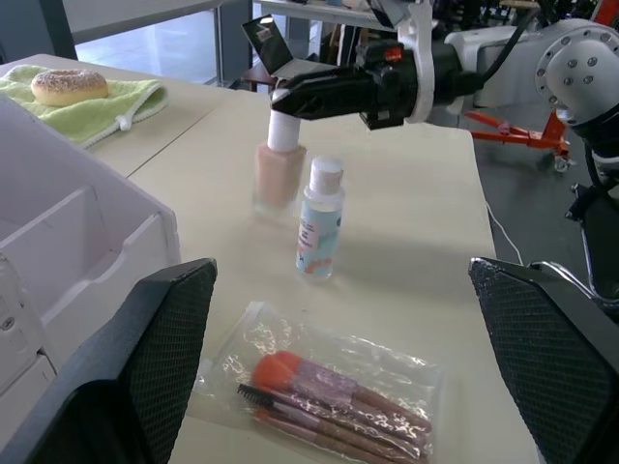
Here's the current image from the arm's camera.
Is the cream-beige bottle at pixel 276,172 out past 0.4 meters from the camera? no
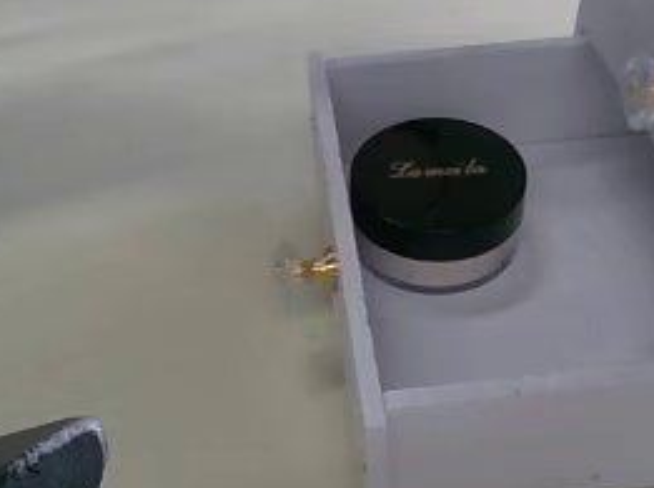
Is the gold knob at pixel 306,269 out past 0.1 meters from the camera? yes
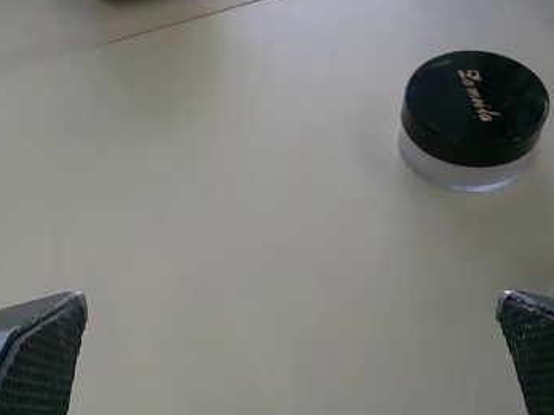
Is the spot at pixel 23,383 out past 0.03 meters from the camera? yes
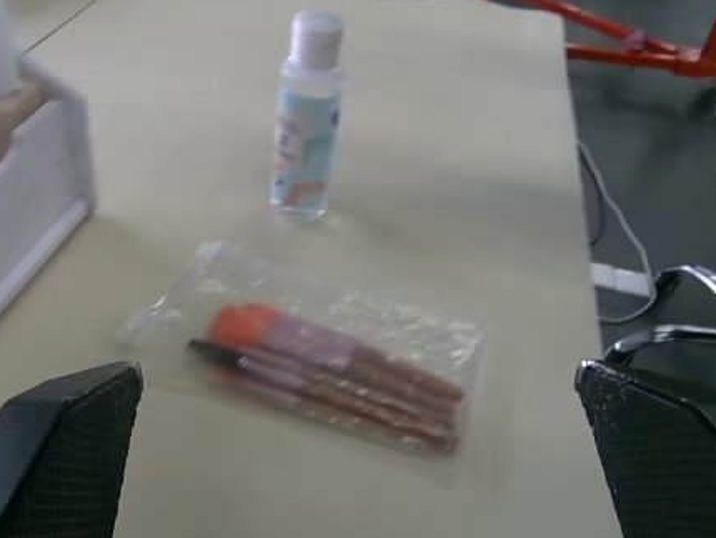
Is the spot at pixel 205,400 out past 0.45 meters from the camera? no
